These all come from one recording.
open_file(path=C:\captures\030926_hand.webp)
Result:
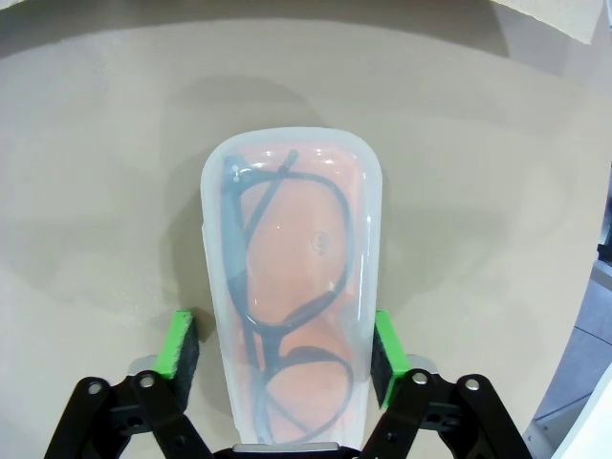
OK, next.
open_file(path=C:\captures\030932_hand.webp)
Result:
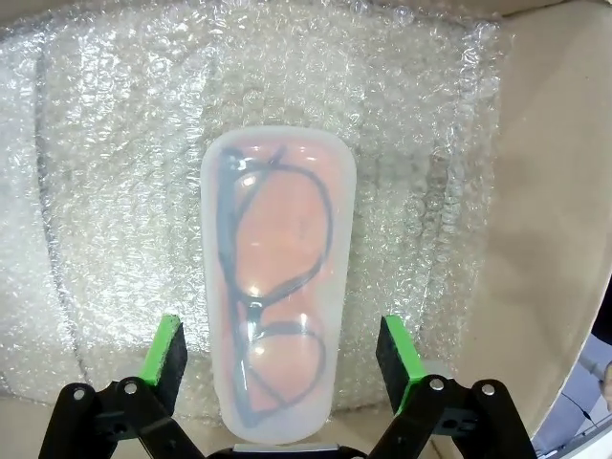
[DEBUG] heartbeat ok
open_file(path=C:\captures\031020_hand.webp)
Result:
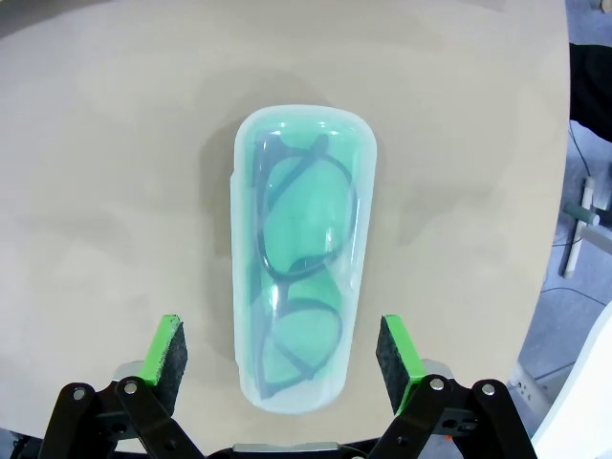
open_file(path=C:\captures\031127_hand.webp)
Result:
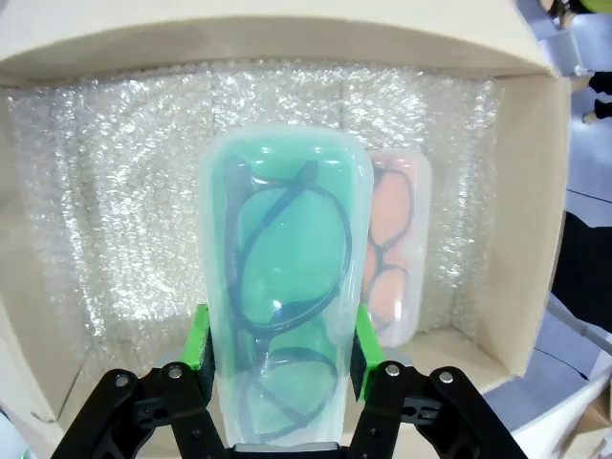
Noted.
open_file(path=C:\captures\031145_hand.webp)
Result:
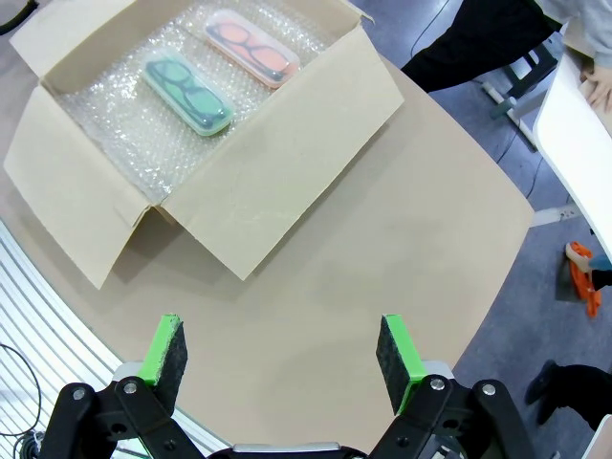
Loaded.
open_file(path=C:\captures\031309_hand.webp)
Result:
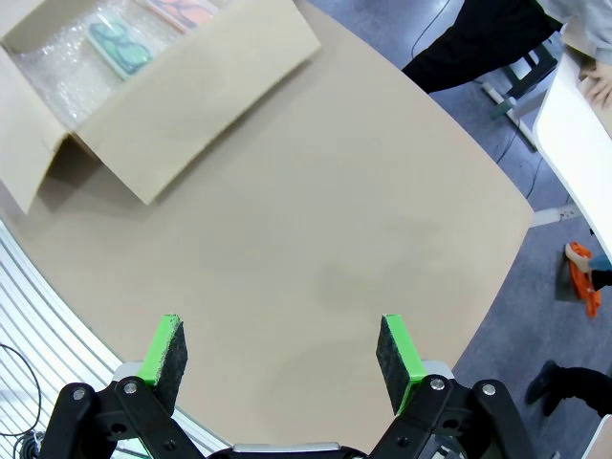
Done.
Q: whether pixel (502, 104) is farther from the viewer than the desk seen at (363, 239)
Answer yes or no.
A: yes
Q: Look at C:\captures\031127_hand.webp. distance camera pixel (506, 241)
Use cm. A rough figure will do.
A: approx. 26 centimetres
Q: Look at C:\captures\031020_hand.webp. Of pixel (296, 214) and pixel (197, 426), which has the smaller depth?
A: pixel (296, 214)
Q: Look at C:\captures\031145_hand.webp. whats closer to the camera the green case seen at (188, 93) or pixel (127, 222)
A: pixel (127, 222)
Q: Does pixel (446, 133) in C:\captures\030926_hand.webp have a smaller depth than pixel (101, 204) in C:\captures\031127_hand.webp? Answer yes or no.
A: yes
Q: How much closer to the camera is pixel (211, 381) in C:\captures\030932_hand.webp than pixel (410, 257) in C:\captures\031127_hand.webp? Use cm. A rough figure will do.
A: 8 centimetres
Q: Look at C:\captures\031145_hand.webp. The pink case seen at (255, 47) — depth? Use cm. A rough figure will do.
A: approx. 44 centimetres
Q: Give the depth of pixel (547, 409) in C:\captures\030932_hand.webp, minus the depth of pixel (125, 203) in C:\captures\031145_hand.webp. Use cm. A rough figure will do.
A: -21 centimetres
